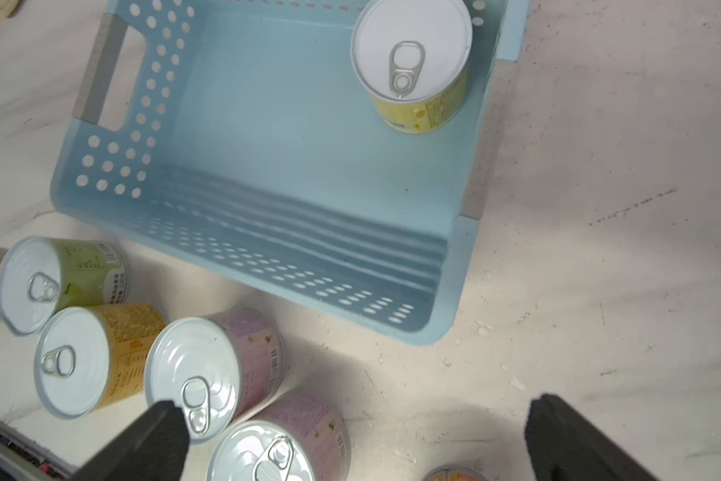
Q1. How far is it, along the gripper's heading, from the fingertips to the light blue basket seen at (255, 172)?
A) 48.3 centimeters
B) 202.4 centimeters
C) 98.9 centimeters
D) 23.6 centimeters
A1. D)

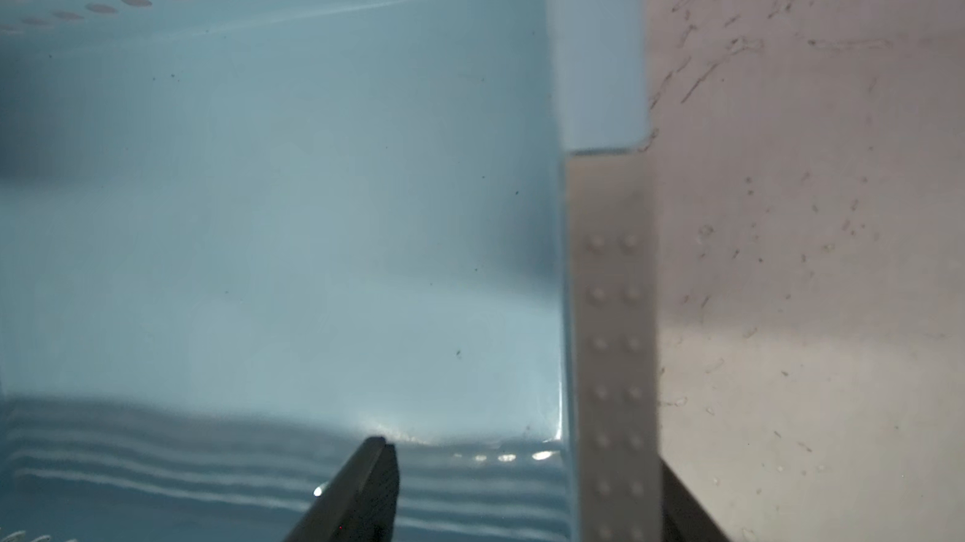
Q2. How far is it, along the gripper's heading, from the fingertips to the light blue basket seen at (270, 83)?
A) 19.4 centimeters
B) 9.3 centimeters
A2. B)

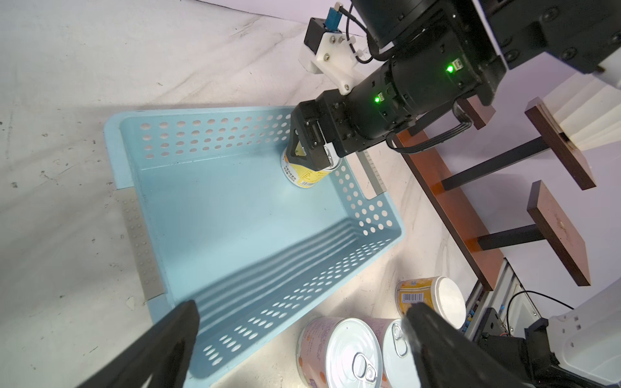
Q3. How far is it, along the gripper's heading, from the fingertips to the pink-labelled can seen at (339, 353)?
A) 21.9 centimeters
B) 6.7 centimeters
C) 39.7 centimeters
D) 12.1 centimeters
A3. B)

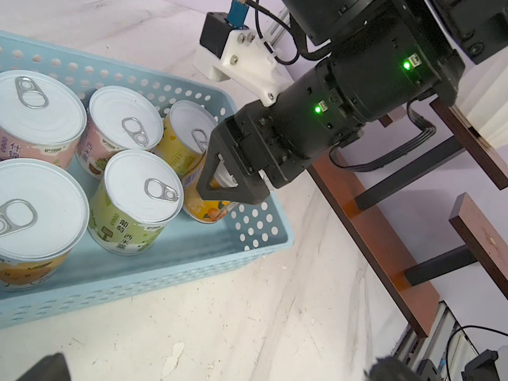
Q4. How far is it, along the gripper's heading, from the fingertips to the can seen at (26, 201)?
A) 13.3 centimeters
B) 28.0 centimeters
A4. A)

